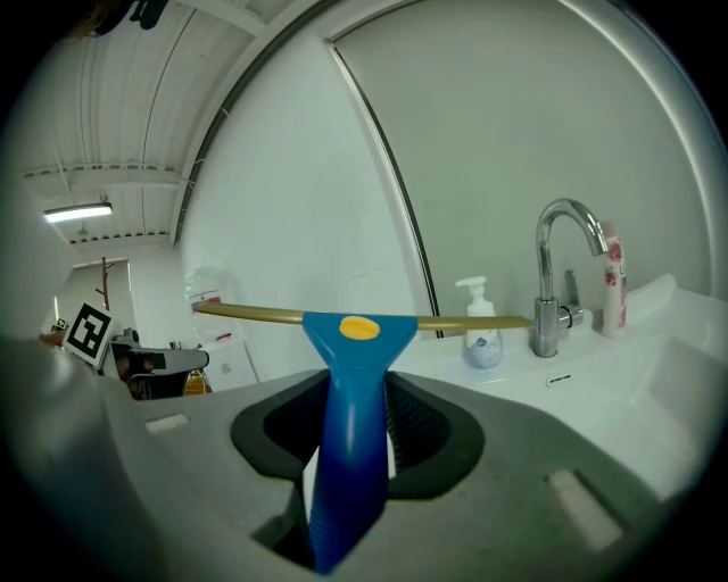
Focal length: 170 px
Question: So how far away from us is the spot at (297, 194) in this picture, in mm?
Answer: 513 mm

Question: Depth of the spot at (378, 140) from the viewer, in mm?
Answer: 453 mm

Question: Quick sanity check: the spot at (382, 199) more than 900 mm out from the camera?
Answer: no

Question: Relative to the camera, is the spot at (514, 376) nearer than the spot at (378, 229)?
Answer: yes

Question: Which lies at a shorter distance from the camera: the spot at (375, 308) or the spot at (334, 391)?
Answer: the spot at (334, 391)

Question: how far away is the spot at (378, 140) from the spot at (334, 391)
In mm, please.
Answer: 658 mm

